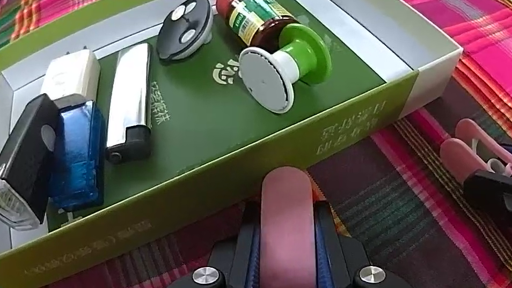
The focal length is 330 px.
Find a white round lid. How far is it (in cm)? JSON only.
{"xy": [262, 74], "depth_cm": 14.5}
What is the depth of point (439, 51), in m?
0.155
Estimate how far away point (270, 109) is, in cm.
15.7
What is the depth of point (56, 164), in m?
0.122
